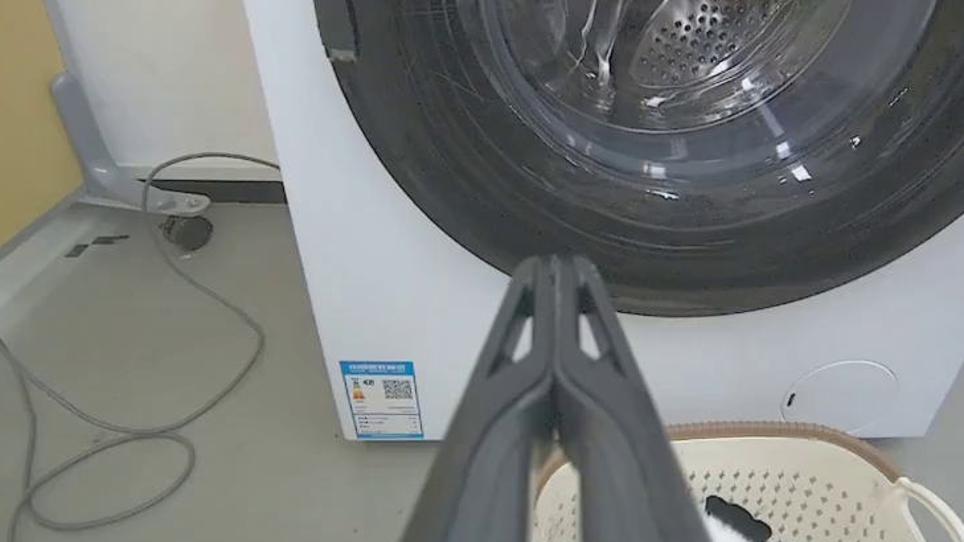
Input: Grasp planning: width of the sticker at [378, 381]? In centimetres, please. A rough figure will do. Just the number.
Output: 7
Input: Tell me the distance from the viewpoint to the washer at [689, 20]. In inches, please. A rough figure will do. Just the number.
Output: 19
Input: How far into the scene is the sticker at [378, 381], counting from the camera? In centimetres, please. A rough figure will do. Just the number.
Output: 62
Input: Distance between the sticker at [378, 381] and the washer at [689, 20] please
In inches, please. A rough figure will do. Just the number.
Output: 17
